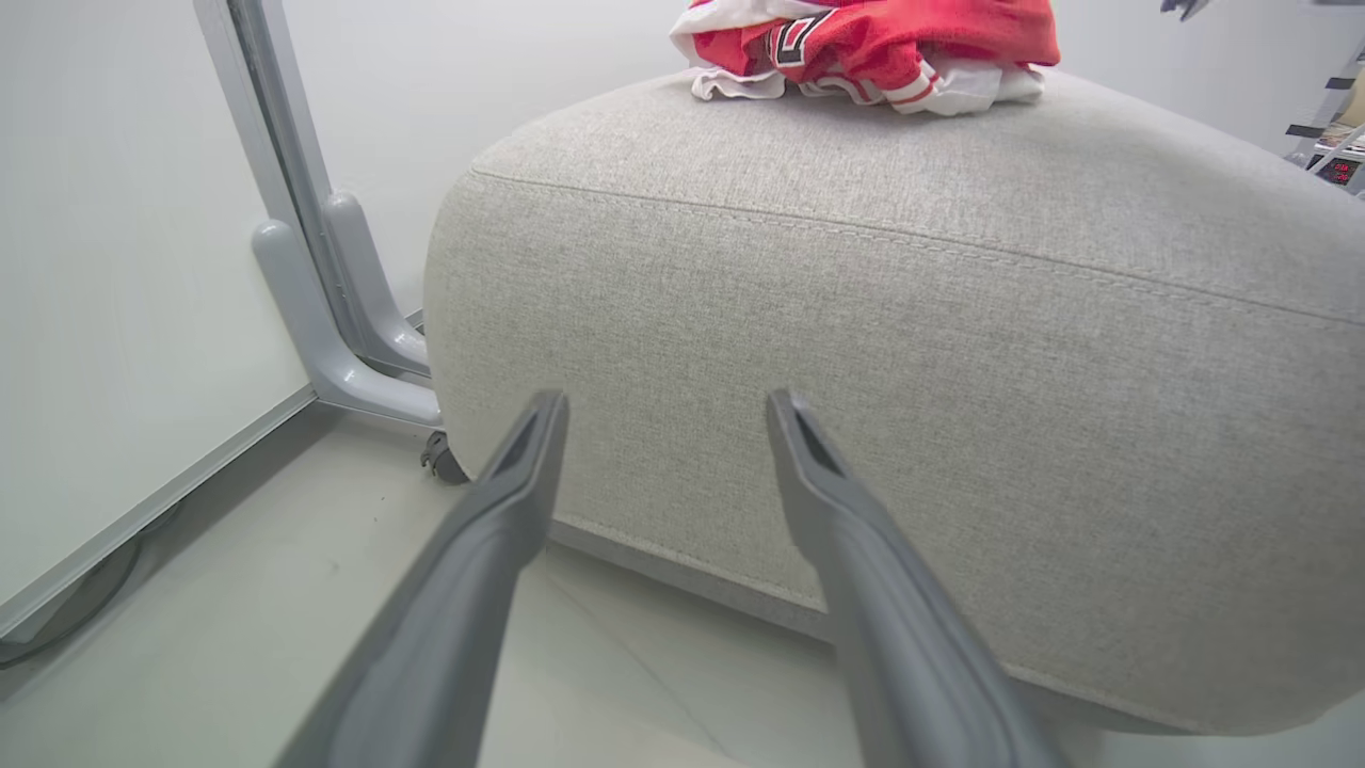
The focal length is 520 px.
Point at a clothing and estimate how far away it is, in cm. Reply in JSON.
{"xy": [885, 37], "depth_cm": 24.9}
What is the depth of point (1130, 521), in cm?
20.6
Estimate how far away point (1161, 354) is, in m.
0.19
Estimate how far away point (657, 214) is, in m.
0.24
